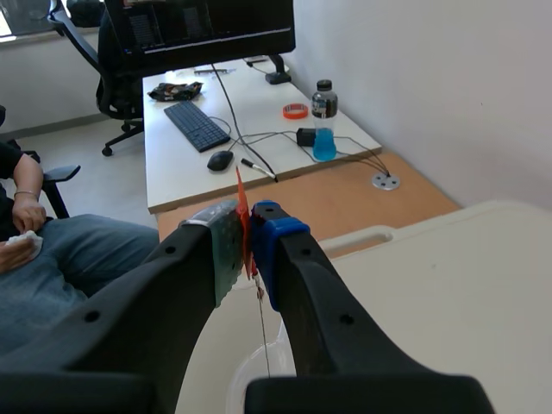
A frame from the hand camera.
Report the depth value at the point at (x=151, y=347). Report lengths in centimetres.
7.4

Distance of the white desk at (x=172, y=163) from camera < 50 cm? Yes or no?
no

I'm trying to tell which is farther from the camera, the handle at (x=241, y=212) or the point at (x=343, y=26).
point at (x=343, y=26)

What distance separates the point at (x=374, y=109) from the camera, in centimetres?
103.7

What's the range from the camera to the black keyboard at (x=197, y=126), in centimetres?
117.9

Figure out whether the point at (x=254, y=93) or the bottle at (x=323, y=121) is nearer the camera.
bottle at (x=323, y=121)

